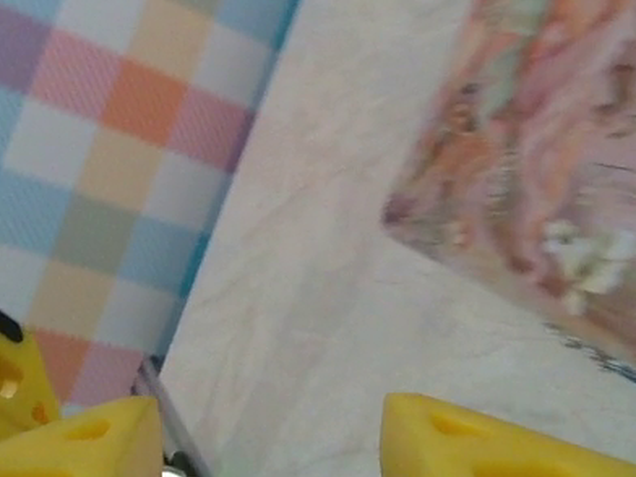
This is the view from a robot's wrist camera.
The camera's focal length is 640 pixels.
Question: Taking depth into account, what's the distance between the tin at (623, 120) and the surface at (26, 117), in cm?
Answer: 65.7 centimetres

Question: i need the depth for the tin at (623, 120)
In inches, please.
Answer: 9.1 inches

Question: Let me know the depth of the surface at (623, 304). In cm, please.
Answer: 21.2 centimetres

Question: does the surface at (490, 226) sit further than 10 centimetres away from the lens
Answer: yep

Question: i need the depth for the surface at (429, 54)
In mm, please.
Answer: 491 millimetres

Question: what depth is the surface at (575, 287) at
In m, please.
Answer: 0.228 metres

